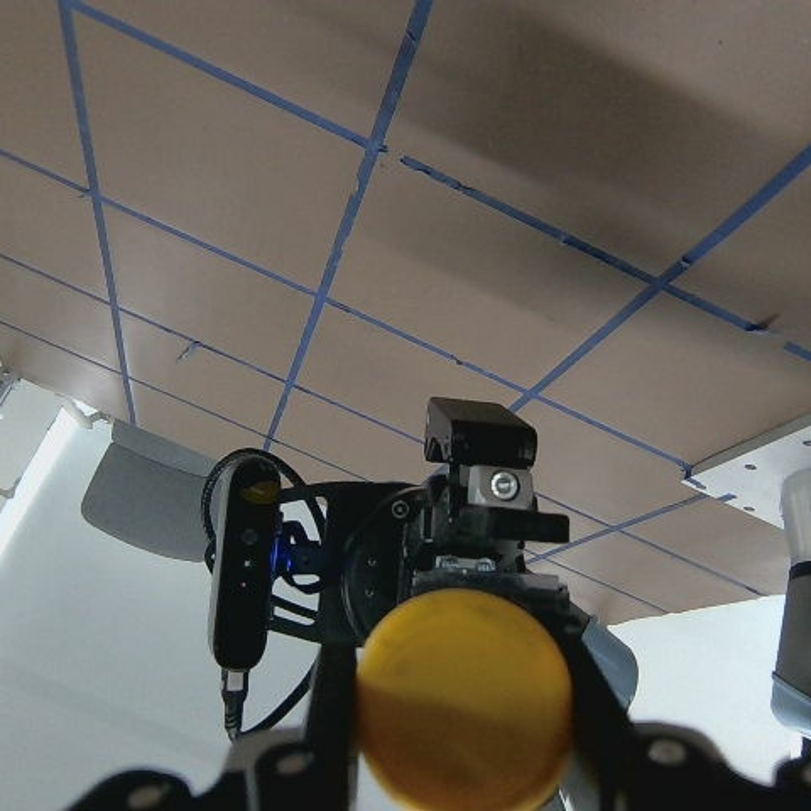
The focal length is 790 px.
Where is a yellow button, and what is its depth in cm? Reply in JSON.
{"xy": [465, 685], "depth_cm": 13.3}
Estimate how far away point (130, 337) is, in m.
1.034
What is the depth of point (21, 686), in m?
2.099
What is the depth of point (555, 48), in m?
0.449
